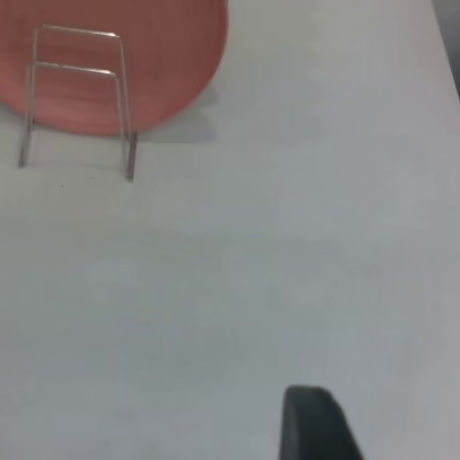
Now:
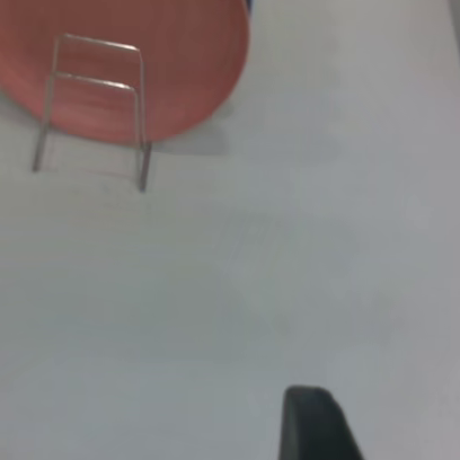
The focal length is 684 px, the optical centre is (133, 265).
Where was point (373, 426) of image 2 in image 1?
[374, 403]
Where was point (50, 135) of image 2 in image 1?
[34, 132]
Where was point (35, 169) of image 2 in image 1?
[20, 166]
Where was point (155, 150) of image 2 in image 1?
[140, 140]
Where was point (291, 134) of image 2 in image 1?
[276, 119]
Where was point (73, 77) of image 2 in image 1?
[54, 71]
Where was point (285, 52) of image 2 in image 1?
[266, 39]
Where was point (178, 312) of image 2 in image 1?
[171, 300]
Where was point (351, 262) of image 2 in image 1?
[343, 241]
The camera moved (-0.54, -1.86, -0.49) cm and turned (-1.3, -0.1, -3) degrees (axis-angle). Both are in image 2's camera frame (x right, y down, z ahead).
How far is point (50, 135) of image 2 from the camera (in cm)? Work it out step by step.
Same point in image 1: (34, 132)
Lens distortion: small
Corrected for the turn = (34, 132) rotated by (1.3, 0.1, 3) degrees = (42, 111)
Disparity in y = 111 - 135 = -24 px
Pixels from centre = 111 - 265 = -154 px
Depth = (focal length * move down - pixels from centre * move ahead) / disparity = (684 * (-1.86) - (-154) * (-0.49)) / (-24) = (-1272.24 - 75.46) / (-24) = -1347.7 / (-24) = 56.2 cm
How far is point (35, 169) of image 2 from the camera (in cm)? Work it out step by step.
Same point in image 1: (20, 166)
Lens distortion: small
Corrected for the turn = (20, 166) rotated by (1.3, 0.1, 3) degrees = (27, 144)
Disparity in y = 144 - 169 = -25 px
Pixels from centre = 144 - 265 = -121 px
Depth = (focal length * move down - pixels from centre * move ahead) / disparity = (684 * (-1.86) - (-121) * (-0.49)) / (-25) = (-1272.24 - 59.29) / (-25) = -1331.53 / (-25) = 53.3 cm
